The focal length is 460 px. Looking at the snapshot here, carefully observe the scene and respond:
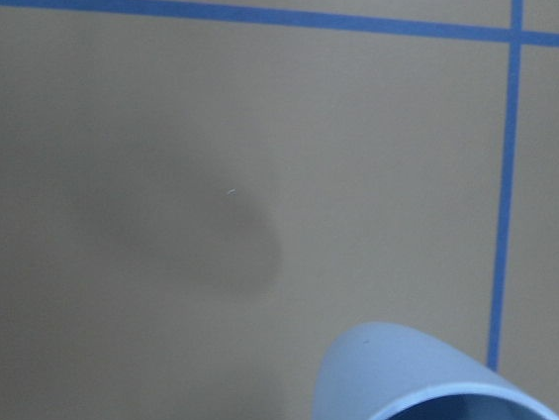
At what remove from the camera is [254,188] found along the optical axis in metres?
0.306

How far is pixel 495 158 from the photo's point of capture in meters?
0.332

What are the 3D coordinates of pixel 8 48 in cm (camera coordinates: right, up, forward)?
(-16.4, 9.8, 28.1)

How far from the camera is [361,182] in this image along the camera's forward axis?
1.042 ft

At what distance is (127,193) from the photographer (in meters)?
0.294

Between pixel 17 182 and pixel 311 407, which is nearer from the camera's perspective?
pixel 17 182

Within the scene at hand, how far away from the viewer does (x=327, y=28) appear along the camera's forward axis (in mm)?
306

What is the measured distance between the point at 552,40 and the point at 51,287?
386 mm

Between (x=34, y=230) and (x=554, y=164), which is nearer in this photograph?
(x=34, y=230)

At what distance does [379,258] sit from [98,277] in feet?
0.620

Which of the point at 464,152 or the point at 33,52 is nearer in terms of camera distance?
the point at 33,52

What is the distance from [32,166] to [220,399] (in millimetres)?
195

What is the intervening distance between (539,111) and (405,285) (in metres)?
0.161

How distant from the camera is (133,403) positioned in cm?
30.4

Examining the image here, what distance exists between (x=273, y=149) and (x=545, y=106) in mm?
204

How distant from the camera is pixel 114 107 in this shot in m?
0.291

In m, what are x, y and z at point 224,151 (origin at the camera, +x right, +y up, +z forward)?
(-0.036, 0.038, 0.301)

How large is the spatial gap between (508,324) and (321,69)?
0.233m

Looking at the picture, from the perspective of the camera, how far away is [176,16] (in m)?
0.291

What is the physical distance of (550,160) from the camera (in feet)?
1.114

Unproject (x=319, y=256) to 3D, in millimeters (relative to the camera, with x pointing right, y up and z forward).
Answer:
(27, -32, 317)
